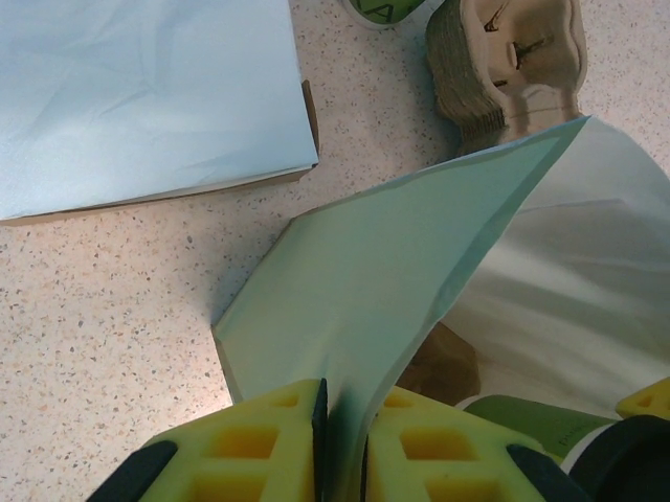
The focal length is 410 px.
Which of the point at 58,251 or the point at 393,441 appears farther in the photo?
the point at 58,251

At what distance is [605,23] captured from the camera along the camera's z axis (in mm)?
439

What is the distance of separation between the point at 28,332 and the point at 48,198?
0.358 ft

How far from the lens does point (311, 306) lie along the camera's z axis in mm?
144

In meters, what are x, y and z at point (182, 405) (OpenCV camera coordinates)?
(-0.116, 0.118, 0.308)

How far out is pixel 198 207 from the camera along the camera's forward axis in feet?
1.017

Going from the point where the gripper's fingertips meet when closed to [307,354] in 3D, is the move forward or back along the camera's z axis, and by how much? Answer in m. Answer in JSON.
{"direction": "forward", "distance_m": 0.028}

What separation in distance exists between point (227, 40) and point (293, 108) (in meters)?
0.058

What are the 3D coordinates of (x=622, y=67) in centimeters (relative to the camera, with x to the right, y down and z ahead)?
(31.9, -20.3, 44.7)

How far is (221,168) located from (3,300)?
6.87 inches

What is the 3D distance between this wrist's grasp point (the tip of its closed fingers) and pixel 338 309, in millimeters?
31

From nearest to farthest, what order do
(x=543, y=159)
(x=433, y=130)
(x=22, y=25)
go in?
1. (x=543, y=159)
2. (x=22, y=25)
3. (x=433, y=130)

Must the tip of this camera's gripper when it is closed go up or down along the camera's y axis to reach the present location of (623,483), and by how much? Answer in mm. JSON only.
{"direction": "down", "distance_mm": 41}

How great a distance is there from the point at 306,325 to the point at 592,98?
45.4 cm

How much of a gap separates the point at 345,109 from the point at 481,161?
0.875 ft

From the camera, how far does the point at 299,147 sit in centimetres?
27.3

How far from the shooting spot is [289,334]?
0.489ft

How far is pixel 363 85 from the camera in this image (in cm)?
35.1

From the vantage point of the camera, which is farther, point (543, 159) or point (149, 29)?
point (149, 29)

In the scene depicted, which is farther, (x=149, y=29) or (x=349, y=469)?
(x=149, y=29)

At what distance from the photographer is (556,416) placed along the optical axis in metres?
0.162

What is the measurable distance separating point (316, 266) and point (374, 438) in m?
0.110

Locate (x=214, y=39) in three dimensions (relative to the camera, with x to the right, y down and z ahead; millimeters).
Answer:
(-76, -133, 254)

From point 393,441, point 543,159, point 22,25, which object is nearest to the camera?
point 393,441

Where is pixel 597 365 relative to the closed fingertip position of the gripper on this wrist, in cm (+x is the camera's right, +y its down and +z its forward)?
(12.6, 2.2, 10.3)

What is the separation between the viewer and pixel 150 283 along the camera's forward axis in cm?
30.0

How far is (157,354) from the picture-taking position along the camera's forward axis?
302 mm
